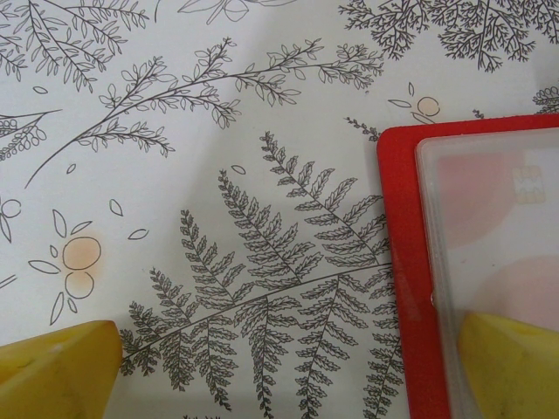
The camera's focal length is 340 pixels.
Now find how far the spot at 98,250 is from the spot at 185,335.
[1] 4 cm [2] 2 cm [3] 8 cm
1
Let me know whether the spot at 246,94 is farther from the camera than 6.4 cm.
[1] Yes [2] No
1
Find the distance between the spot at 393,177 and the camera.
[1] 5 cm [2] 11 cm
2
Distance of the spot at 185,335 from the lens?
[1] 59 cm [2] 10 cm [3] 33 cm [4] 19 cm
2
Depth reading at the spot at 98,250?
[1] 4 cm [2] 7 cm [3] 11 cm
3
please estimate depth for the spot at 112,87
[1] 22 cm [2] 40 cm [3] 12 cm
3
